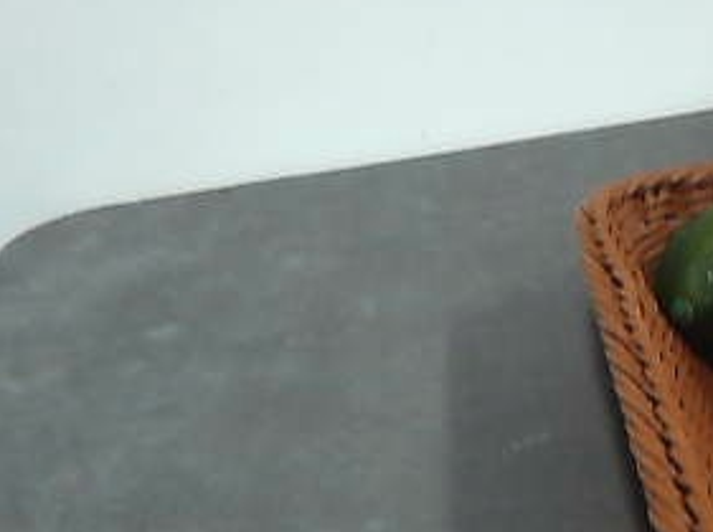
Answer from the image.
How far off is the surface at (366, 272) from whoever took this picture? Roughly is fine. Answer: About 58 cm
How far off is the surface at (105, 44) from whoever took this picture? Roughly is fine. Answer: About 72 cm
How far off is the surface at (102, 426) from whoever took this picture? Roughly is fine. Answer: About 49 cm
How far off is the surface at (158, 475) from whoever took this picture? Roughly is fine. Answer: About 44 cm
How far off is the surface at (468, 462) from whoever took this picture? Roughly is fine. Answer: About 40 cm
How far off is the surface at (610, 59) from whoever took this picture? Roughly is fine. Answer: About 71 cm
In this picture, how far from the camera is the surface at (252, 345)? Roughly is fine. Answer: About 53 cm
Now find how far the surface at (366, 272) is from the surface at (102, 426). Roughly is fine. Answer: About 16 cm
